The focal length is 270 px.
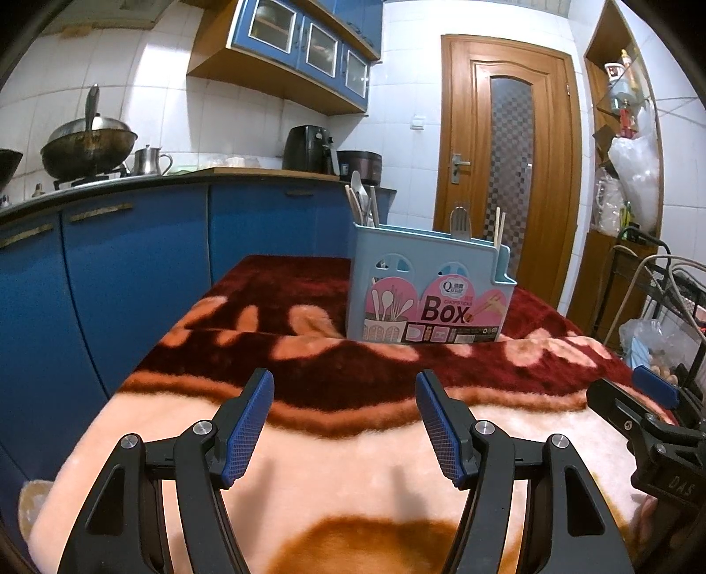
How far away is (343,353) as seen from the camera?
24.4cm

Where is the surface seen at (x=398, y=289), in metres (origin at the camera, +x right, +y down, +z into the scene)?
(0.048, -0.012, 0.253)

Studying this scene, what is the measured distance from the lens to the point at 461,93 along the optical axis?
113.3 cm

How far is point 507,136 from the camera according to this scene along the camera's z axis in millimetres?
1120

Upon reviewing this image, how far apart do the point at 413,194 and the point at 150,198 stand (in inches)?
55.97

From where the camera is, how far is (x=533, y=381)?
0.676 feet

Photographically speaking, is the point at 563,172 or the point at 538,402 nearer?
the point at 538,402

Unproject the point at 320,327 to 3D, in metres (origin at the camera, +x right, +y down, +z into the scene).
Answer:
(-0.030, 0.029, 0.305)

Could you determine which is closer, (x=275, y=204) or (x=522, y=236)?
(x=275, y=204)

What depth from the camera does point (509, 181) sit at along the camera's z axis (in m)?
1.213

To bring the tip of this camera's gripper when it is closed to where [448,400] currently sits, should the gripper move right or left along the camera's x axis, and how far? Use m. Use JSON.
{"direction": "right", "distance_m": 0.038}

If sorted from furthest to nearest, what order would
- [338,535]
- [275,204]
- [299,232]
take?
[299,232]
[275,204]
[338,535]

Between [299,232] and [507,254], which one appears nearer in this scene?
[507,254]

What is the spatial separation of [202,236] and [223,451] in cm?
66.2

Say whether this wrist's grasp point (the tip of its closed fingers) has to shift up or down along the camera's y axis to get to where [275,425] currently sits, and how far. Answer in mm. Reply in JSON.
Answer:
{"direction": "down", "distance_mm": 46}

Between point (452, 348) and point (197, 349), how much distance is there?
253 millimetres

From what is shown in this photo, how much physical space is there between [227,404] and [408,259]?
20.2 centimetres

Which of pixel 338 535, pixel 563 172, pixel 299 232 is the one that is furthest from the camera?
pixel 563 172

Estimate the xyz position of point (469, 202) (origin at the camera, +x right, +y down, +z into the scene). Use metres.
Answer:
(0.692, -0.565, 1.362)

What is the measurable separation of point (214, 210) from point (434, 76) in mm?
1537

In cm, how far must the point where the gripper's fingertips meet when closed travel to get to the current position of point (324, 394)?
7.3

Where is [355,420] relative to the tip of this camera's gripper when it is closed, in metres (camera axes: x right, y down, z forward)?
(0.006, 0.045, 0.042)

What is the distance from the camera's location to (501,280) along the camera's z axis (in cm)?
29.8

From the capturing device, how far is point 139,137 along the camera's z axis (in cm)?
66.2

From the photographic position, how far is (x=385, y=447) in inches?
5.96

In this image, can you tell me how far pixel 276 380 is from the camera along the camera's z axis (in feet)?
0.669

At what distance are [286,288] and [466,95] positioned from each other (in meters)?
1.588
